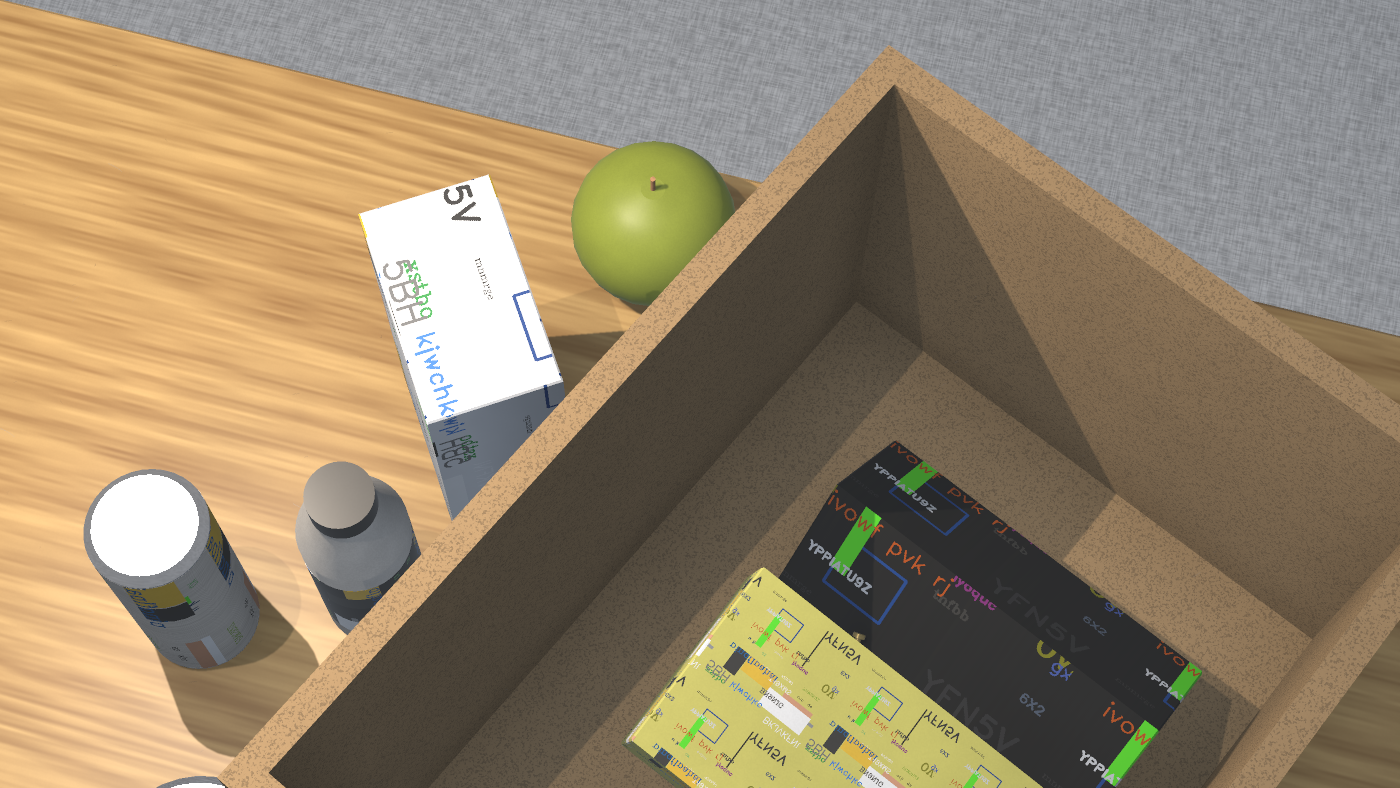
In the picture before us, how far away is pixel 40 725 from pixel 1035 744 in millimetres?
457

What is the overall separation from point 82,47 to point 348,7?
845 millimetres

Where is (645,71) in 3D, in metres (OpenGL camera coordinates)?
(-0.048, 0.281, -2.017)

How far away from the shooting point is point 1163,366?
0.98m

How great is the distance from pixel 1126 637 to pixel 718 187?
0.29 m

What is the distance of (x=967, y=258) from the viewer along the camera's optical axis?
1032 millimetres

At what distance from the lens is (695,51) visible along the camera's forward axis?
202.5 cm

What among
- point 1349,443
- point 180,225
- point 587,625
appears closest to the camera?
point 1349,443

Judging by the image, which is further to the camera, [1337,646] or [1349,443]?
[1349,443]

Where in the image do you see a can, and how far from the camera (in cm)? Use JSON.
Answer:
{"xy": [172, 567], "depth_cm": 96.3}

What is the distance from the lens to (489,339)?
37.60 inches

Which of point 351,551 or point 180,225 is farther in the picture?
point 180,225

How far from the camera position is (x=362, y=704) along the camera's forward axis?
887 millimetres

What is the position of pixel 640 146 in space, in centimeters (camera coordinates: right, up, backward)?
(-2.9, 12.0, -111.7)

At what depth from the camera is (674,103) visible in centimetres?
200.5

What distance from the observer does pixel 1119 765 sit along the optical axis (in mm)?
992

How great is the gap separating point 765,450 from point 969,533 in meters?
0.13

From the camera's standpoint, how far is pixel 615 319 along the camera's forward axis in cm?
115.3
